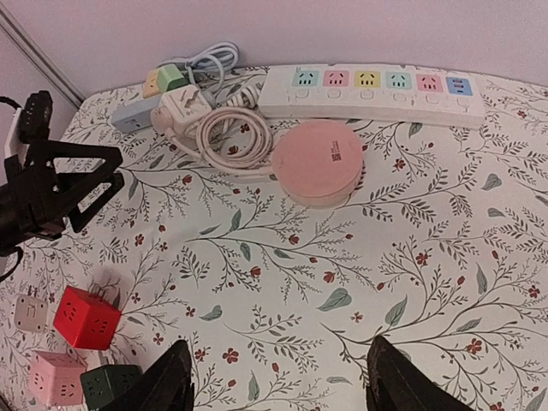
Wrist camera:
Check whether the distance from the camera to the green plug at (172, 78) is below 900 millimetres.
yes
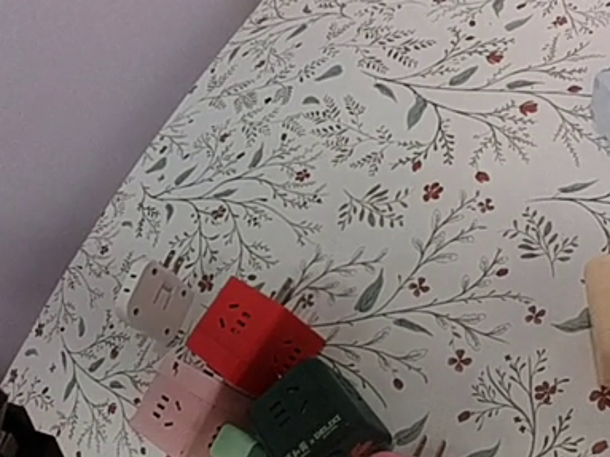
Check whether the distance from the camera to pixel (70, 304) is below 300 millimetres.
no
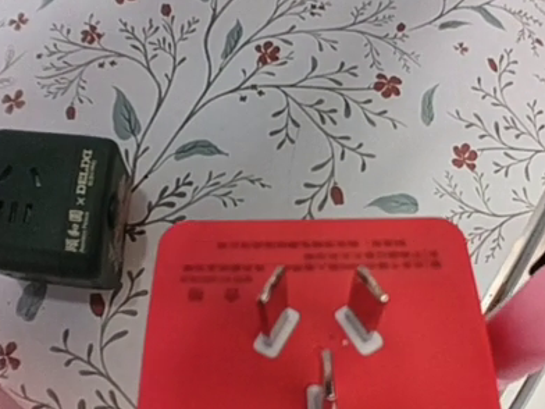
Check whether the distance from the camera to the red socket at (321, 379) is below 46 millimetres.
no
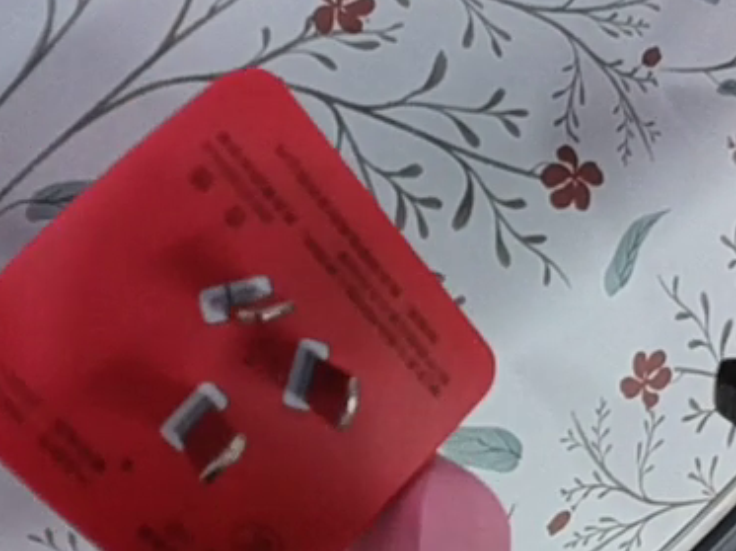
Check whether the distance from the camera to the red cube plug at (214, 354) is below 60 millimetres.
no
